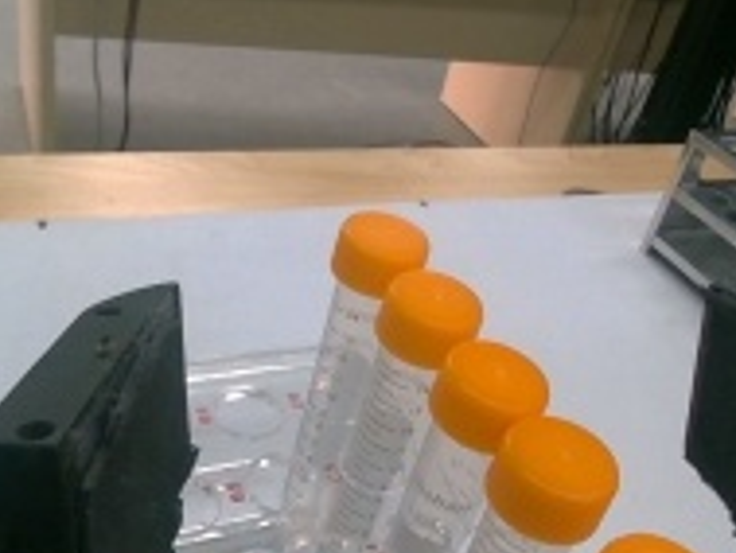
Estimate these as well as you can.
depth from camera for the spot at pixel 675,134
Roughly 62.6 inches.
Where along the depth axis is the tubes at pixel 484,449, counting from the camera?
Roughly 6.0 inches.
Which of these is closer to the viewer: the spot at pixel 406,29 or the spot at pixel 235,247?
The spot at pixel 235,247.
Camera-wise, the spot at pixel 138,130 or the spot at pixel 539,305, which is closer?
The spot at pixel 539,305.
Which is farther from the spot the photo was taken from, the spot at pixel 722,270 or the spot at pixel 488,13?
The spot at pixel 488,13.
